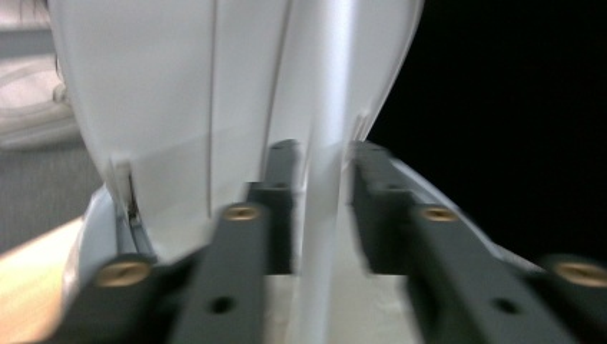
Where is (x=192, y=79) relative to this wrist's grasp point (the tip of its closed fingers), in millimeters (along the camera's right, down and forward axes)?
(-54, -39, 11)

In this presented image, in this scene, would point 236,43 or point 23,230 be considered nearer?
point 236,43

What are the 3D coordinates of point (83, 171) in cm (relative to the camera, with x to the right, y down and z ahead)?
(-91.8, -0.4, 128.8)

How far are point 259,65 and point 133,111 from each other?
5.4cm

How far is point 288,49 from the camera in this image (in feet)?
0.424

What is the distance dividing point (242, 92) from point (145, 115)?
0.041 metres

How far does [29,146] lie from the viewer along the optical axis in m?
1.329

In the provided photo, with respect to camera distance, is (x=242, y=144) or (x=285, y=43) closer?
(x=285, y=43)

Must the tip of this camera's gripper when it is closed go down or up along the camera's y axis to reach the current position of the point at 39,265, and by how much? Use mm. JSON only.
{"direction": "down", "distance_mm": 105}

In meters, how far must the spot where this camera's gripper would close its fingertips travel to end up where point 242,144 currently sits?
0.062

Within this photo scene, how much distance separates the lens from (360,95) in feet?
0.615

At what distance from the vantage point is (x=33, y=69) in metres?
1.791

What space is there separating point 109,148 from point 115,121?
1.2 centimetres

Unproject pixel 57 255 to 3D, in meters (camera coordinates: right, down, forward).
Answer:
(-0.291, 0.099, 0.365)

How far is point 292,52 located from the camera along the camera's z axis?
0.430ft

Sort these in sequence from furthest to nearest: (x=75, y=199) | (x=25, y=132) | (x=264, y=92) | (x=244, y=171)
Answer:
(x=25, y=132) → (x=75, y=199) → (x=244, y=171) → (x=264, y=92)

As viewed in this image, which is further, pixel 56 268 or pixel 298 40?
pixel 56 268

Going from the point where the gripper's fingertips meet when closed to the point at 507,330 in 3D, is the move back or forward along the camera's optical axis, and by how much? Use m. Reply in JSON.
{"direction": "back", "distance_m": 0.066}

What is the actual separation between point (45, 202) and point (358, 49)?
4.560ft

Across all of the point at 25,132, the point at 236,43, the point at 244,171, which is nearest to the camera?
the point at 236,43

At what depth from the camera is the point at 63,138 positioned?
1.414m

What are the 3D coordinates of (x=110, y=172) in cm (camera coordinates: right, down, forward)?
(-7.1, 0.0, 11.3)

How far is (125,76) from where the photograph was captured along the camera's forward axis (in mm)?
107

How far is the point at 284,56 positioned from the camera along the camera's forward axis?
0.428 feet

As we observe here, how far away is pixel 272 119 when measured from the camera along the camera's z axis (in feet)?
0.511

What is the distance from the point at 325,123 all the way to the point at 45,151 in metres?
1.657

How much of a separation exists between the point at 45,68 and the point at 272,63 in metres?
2.338
